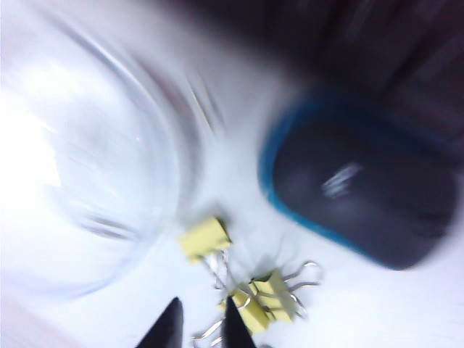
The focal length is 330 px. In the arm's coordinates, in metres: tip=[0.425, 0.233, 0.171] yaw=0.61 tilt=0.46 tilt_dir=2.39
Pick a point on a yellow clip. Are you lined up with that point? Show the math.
Yellow clip: pixel (208, 238)
Where the gripper would land: (236, 228)
Error right in the image ≈ -0.014 m
Error up in the image ≈ -0.006 m
Image right, in the arm's axes = (cos(yaw), sin(yaw)) = (cos(0.61), sin(0.61)) = (0.820, 0.573)
Image up, in the arm's axes = (-sin(yaw), cos(yaw)) = (-0.573, 0.820)
Move = error right · image right + error up · image up = -0.014 · (0.820, 0.573) + (-0.006) · (-0.573, 0.820) = (-0.008, -0.013) m
New position = tip + move = (0.425, 0.233) + (-0.008, -0.013) = (0.417, 0.220) m
Distance to move = √((-0.008)² + (-0.013)²) = 0.015 m
Lined up (within 0.02 m)? 0.015 < 0.02, so yes
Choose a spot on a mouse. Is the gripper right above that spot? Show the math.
Mouse: pixel (358, 180)
Where the gripper would land: (236, 228)
Error right in the image ≈ 0.050 m
Error up in the image ≈ 0.032 m
Image right, in the arm's axes = (cos(yaw), sin(yaw)) = (cos(0.61), sin(0.61)) = (0.820, 0.573)
Image up, in the arm's axes = (-sin(yaw), cos(yaw)) = (-0.573, 0.820)
Move = error right · image right + error up · image up = 0.050 · (0.820, 0.573) + 0.032 · (-0.573, 0.820) = (0.023, 0.055) m
New position = tip + move = (0.425, 0.233) + (0.023, 0.055) = (0.448, 0.288) m
Distance to move = √(0.023² + 0.055²) = 0.060 m
Lined up (within 0.02 m)? 0.060 ≥ 0.02, so no
